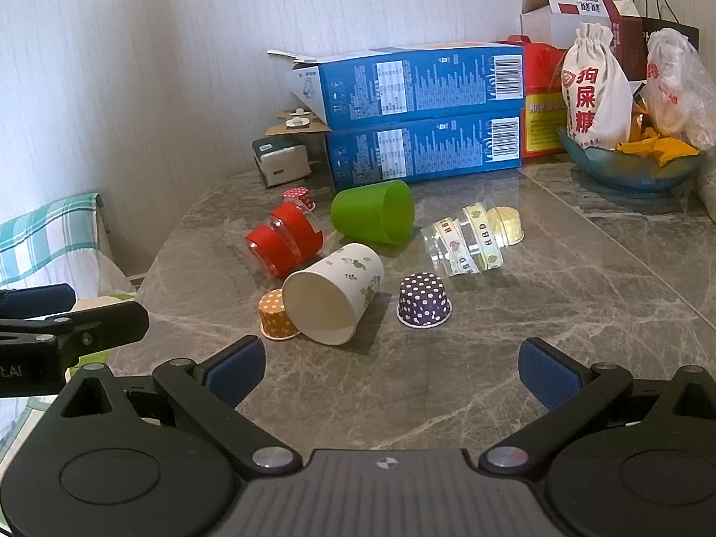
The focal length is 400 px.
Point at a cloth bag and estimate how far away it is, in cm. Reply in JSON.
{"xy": [598, 97], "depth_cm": 46.7}
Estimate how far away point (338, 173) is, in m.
0.595
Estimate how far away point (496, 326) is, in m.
0.325
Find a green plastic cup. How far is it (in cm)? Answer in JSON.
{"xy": [377, 213], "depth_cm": 42.9}
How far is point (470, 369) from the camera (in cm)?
29.0
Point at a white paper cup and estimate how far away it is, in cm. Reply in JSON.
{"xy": [327, 297], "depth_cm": 31.1}
